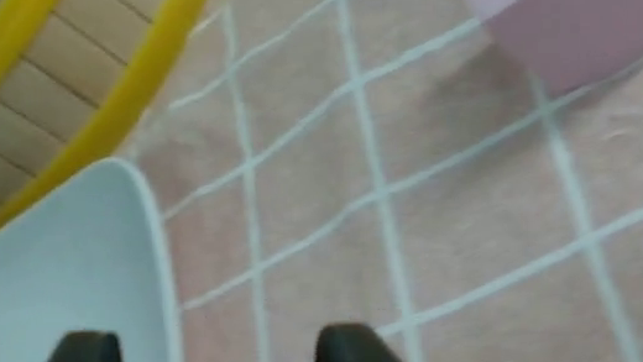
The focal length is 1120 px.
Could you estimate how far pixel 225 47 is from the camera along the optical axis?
38.8cm

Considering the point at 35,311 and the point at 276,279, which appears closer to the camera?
the point at 276,279

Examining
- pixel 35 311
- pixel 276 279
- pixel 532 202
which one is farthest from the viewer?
pixel 35 311

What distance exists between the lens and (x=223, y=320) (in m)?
0.325

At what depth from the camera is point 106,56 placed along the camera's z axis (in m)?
0.394

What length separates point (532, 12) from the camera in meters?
0.256

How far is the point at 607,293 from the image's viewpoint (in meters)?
0.247

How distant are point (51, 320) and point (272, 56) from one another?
0.385 feet

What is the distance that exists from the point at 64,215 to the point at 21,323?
4.5 centimetres

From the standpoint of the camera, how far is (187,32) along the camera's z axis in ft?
1.343

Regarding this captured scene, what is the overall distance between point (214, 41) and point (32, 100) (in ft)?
0.223

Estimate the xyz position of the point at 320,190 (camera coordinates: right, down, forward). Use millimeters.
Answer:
(0, 3, 321)

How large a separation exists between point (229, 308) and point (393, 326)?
0.063 metres

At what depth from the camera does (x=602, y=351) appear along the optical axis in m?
0.242

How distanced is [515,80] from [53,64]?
170 mm

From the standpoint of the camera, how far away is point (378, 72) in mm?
328

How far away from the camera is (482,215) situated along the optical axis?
27.8 centimetres

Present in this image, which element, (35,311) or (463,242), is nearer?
(463,242)

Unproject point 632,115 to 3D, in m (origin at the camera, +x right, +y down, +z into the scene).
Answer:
(0.069, -0.015, 0.264)

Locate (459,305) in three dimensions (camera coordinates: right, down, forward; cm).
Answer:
(3.2, 2.9, 27.1)

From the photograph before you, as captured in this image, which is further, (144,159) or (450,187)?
(144,159)

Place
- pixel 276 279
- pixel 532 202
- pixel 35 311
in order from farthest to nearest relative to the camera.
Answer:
pixel 35 311
pixel 276 279
pixel 532 202
